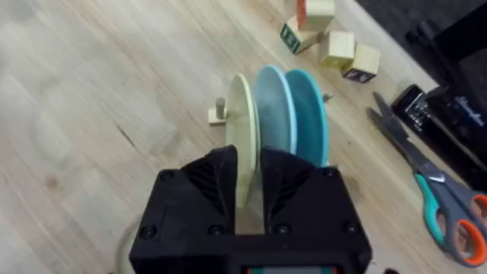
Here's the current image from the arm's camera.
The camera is 30.5 centimeters above the table.
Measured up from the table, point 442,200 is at 1.9 centimeters.
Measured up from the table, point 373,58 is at 3.0 centimeters.
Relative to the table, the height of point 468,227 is 2.4 centimeters.
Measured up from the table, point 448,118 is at 4.8 centimeters.
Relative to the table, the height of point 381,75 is 0.0 centimeters.
